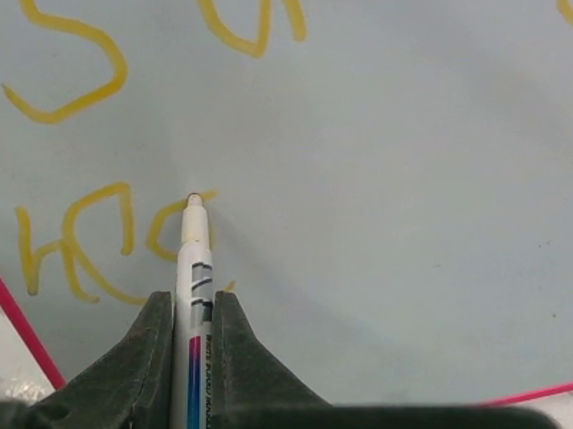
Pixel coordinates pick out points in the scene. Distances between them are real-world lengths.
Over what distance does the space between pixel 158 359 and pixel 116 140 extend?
8.9 cm

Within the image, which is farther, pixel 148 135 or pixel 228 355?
pixel 148 135

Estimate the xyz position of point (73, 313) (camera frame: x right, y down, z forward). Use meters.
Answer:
(-0.079, 0.037, 0.201)

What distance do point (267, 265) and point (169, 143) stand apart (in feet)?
0.200

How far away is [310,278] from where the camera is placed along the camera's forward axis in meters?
0.215

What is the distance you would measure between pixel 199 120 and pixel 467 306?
14.2 centimetres

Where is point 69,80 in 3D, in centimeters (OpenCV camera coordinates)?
(-6.1, -3.8, 15.4)

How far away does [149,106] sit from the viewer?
16.4cm

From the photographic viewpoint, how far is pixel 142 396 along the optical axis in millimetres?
81

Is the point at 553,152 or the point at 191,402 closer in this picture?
the point at 191,402

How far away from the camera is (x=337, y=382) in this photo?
0.832 feet

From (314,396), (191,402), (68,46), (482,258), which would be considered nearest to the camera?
(314,396)

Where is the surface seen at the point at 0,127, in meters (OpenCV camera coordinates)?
(-0.084, -0.026, 0.157)

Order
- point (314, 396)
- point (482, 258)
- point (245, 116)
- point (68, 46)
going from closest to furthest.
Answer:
point (314, 396)
point (68, 46)
point (245, 116)
point (482, 258)

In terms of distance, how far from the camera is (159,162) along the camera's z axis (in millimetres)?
175

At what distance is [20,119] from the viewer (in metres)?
0.157

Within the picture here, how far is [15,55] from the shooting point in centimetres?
14.7

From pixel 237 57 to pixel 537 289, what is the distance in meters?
0.163

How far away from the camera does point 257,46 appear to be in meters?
0.161

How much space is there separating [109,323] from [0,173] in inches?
2.83

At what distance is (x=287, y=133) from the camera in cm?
17.9

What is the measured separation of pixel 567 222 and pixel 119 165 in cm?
16.9

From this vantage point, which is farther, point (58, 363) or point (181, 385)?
point (58, 363)
